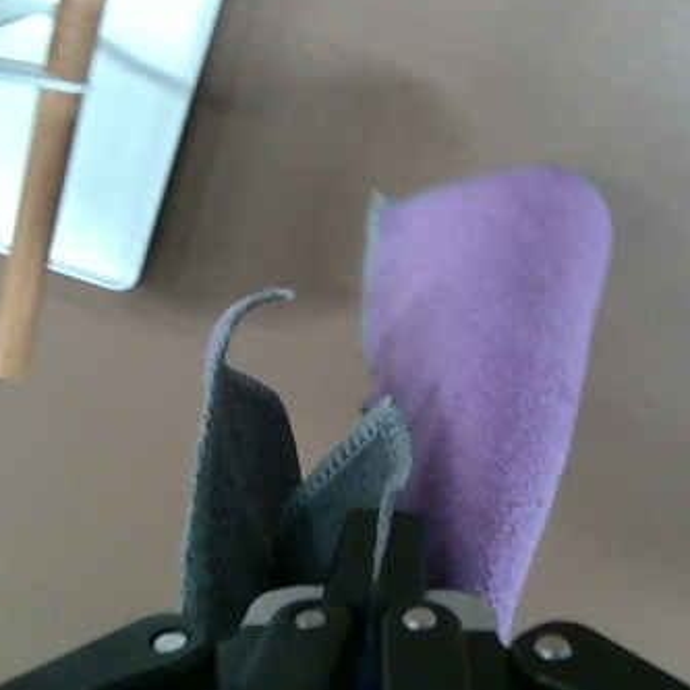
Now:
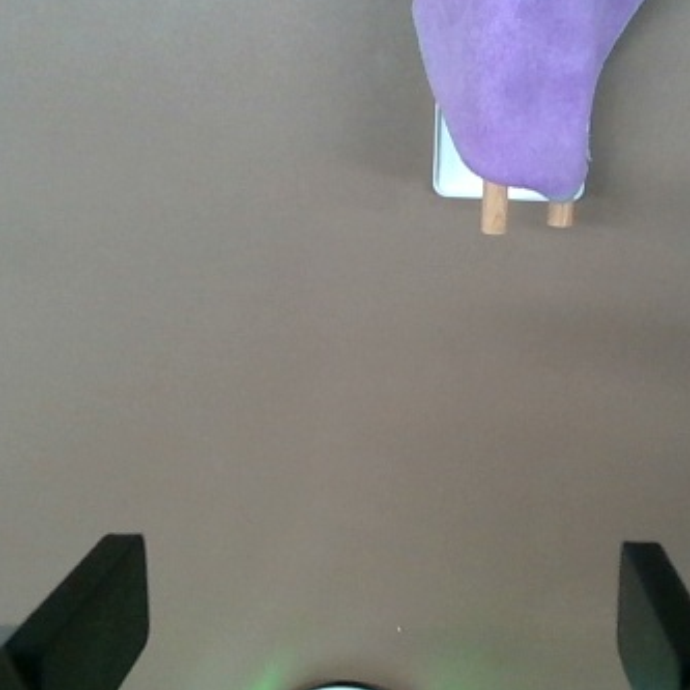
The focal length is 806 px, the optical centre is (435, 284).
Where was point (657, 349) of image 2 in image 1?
hidden
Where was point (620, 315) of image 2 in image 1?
[165, 437]
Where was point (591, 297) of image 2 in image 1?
[130, 406]
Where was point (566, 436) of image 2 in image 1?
[69, 552]
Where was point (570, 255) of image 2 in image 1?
[111, 349]
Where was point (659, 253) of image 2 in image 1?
hidden
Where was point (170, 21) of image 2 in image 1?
out of view
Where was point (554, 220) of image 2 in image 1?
out of view
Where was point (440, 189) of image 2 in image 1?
out of view
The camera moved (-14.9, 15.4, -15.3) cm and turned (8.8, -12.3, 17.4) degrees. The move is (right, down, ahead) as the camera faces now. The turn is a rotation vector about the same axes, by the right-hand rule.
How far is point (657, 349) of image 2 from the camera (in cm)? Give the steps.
Match in image 1: hidden, so can't triangulate
Depth ≈ 59.6 cm
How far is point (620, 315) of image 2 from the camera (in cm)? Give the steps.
Match in image 1: (165, 437)
Lens distortion: small
Corrected for the turn = (165, 437) rotated by (-8.8, 12.3, -17.4) degrees = (413, 609)
Disparity in y = 609 - 315 = 294 px
Pixels from centre = 609 - 284 = 325 px
Depth = (focal length · move down - pixels from centre · move ahead) / disparity = (806 · 15.4 - 325 · (-15.3)) / 294 = (12412.4 - (-4972.5)) / 294 = 17384.9 / 294 = 59.1 cm
